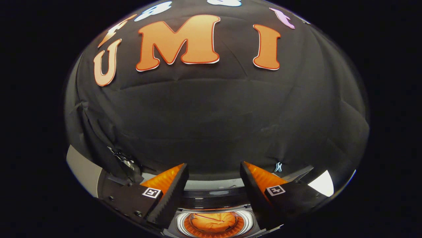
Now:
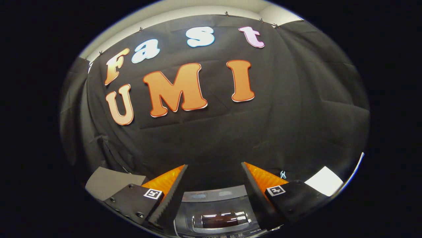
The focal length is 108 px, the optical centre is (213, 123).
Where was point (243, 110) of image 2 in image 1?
[262, 80]
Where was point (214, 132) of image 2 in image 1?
[219, 100]
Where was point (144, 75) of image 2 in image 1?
[142, 27]
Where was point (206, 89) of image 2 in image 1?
[222, 42]
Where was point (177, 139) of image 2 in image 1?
[166, 104]
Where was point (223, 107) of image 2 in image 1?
[239, 69]
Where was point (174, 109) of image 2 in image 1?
[170, 61]
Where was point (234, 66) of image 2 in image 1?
[262, 30]
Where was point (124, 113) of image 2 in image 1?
[106, 71]
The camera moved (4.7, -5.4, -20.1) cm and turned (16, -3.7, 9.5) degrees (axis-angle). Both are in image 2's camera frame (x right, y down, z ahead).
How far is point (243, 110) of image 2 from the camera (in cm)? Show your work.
Match in image 1: (262, 80)
Lens distortion: too large to triangulate
Depth by eye ≈ 70.6 cm
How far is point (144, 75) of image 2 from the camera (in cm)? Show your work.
Match in image 1: (142, 27)
Lens distortion: too large to triangulate
Depth by eye ≈ 56.1 cm
